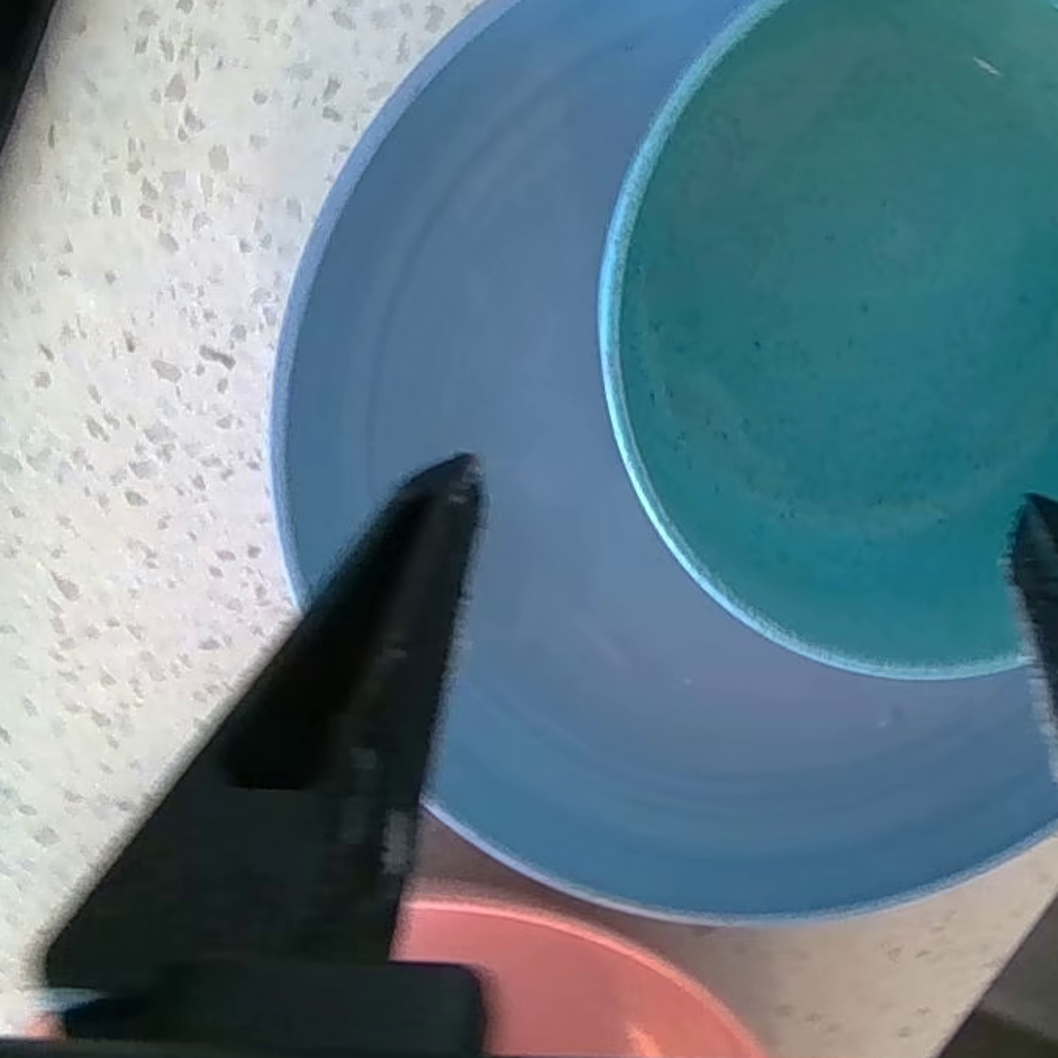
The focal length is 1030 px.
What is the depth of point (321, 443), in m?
0.178
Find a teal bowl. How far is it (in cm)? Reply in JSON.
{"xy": [944, 311], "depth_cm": 19.9}
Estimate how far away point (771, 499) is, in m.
0.198
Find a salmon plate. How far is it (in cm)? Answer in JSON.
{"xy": [572, 1002], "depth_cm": 22.9}
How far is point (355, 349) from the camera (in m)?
0.174
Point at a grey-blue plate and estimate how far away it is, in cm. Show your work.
Position in the image: (524, 704)
Endpoints: (454, 28), (758, 920)
Apparent size = √((758 − 454)² + (920 − 28)²) = 942 px
Real size ≈ 17.4 cm
Depth = focal length × real size / apparent size = 1030 × 17.4 / 942 = 19.0 cm
